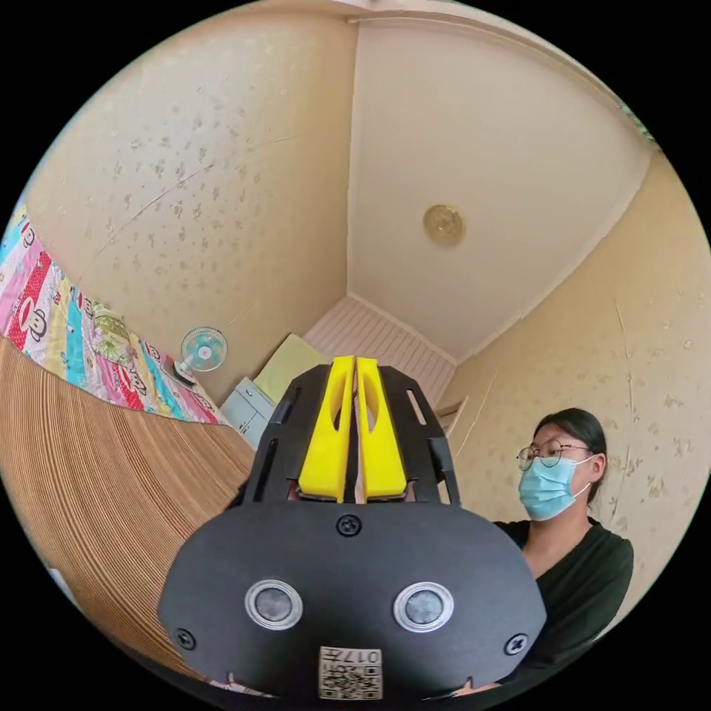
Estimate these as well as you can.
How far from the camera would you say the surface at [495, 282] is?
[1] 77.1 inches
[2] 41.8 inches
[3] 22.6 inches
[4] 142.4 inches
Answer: [1]
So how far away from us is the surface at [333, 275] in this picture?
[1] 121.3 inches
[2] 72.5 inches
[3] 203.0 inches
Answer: [1]
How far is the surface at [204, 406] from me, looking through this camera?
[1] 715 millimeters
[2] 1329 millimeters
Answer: [2]
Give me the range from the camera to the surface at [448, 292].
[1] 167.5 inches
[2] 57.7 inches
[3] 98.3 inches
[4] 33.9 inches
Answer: [3]
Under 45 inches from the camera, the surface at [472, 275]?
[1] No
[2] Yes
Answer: [1]
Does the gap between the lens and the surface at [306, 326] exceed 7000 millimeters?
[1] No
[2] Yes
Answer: [1]
